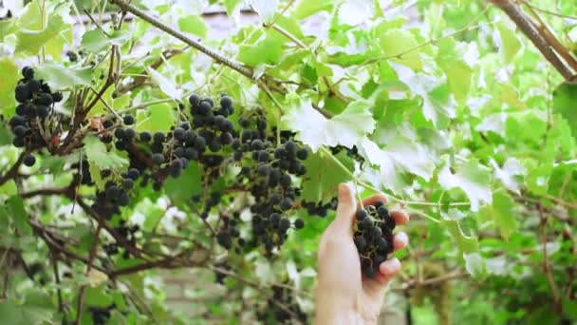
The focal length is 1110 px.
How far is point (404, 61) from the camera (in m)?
1.453
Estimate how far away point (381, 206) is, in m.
1.323
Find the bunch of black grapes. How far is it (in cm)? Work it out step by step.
Location: (268, 180)
Opposite edges: (260, 109), (269, 252)
Size in pixels = √((269 - 260)² + (252 - 109)²) = 143 px
Actual size ≈ 18.3 cm
Depth = focal length × actual size / size in pixels = 1110 × 18.3 / 143 = 142.0 cm
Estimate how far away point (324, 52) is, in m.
1.464
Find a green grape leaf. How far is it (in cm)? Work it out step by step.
Location: (332, 126)
Opposite edges: (286, 124), (375, 123)
Size in pixels = √((375 - 286)² + (124 - 123)²) = 89 px
Actual size ≈ 10.1 cm
Depth = focal length × actual size / size in pixels = 1110 × 10.1 / 89 = 126.0 cm
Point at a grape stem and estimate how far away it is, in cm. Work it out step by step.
Location: (387, 195)
Opposite edges: (321, 151), (467, 204)
Size in pixels = √((467 - 321)² + (204 - 151)²) = 155 px
Actual size ≈ 18.7 cm
Depth = focal length × actual size / size in pixels = 1110 × 18.7 / 155 = 133.9 cm
